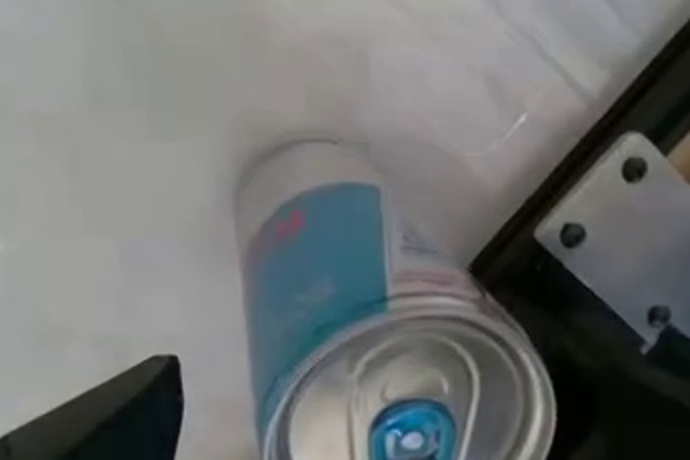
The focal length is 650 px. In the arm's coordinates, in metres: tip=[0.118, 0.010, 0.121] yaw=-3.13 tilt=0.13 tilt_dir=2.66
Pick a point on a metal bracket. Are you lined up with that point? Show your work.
Metal bracket: at (679, 261)
Where the gripper would land: (385, 348)
Offset right in the image ≈ 0.131 m
Offset up in the image ≈ -0.031 m (measured parallel to the ground, though from here the point appears above the landing spot)
Image right, in the arm's axes = (cos(yaw), sin(yaw)) = (cos(-3.13), sin(-3.13)) = (-1.000, -0.012)
Image up, in the arm's axes = (-sin(yaw), cos(yaw)) = (0.012, -1.000)
Move = offset right * image right + offset up * image up = 0.131 * (-1.000, -0.012) + (-0.031) * (0.012, -1.000) = (-0.131, 0.029) m
Target = tip + move = (0.118, 0.010) + (-0.131, 0.029) = (-0.013, 0.039) m
Distance to move = sqrt((-0.131)^2 + 0.029^2) = 0.134 m
Lined up (within 0.02 m)? 0.134 >= 0.02, so no
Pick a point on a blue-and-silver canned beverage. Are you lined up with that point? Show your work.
Blue-and-silver canned beverage: at (379, 389)
Where the gripper would land: (385, 348)
Offset right in the image ≈ 0.000 m
Offset up in the image ≈ -0.010 m
Image right, in the arm's axes = (cos(yaw), sin(yaw)) = (cos(-3.13), sin(-3.13)) = (-1.000, -0.012)
Image up, in the arm's axes = (-sin(yaw), cos(yaw)) = (0.012, -1.000)
Move = offset right * image right + offset up * image up = 0.000 * (-1.000, -0.012) + (-0.010) * (0.012, -1.000) = (0.000, 0.010) m
Target = tip + move = (0.118, 0.010) + (0.000, 0.010) = (0.118, 0.020) m
Distance to move = sqrt(0.000^2 + 0.010^2) = 0.010 m
Lined up (within 0.02 m)? 0.010 < 0.02, so yes
